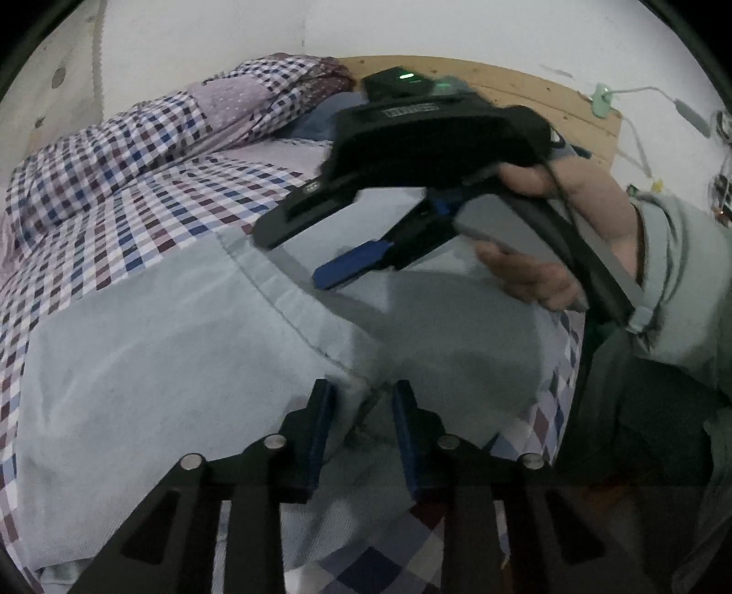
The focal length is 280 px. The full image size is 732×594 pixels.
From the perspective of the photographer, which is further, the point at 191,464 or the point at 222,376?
the point at 222,376

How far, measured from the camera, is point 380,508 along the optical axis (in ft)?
0.341

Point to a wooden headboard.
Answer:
(540, 87)

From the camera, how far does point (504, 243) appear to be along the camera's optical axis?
133 millimetres

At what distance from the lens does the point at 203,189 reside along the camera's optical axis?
1.487ft

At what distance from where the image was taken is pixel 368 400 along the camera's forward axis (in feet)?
0.439

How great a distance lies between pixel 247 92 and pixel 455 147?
92.1 centimetres

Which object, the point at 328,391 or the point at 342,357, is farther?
the point at 342,357

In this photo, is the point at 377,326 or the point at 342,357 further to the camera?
the point at 377,326

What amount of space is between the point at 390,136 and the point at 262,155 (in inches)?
28.49

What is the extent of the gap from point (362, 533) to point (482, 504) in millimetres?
74

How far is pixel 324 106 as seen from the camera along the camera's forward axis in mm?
843

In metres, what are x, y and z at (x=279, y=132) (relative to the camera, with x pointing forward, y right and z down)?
(0.904, -0.321, -0.714)

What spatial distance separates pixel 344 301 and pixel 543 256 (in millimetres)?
137

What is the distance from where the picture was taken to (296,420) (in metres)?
0.092

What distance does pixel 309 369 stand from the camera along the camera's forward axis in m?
0.148

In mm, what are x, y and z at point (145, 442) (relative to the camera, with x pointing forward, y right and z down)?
(106, -117, 70)

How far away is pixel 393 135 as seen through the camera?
0.328 ft
